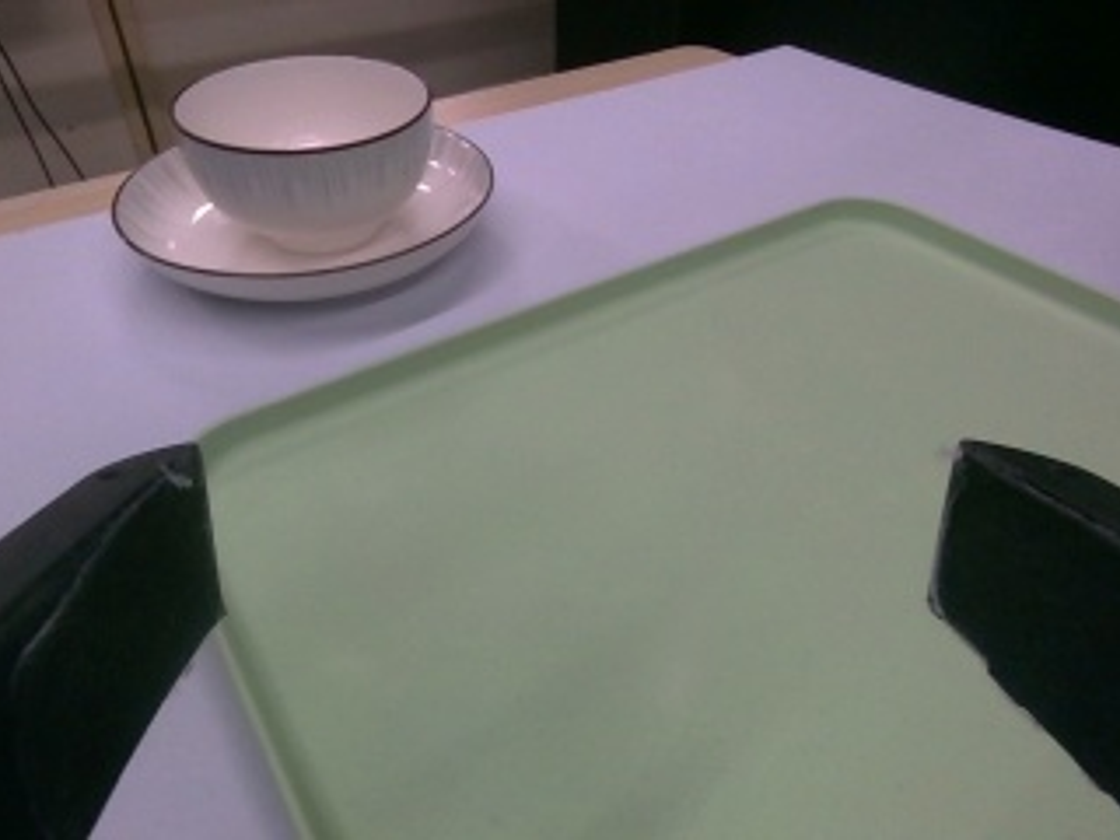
1. Tell me the width of the bowl in the real world. Use a full sentence.
Edge to edge, the bowl spans 100 millimetres.
2. Quick one: depth of the tray? Use a full sentence.
The distance between the lens and the tray is 243 millimetres.
3. Straight-line distance, the bowl near (x=302, y=131) to the tray near (x=575, y=533)? Use a full sentence.
The straight-line distance between the bowl near (x=302, y=131) and the tray near (x=575, y=533) is 264 millimetres.
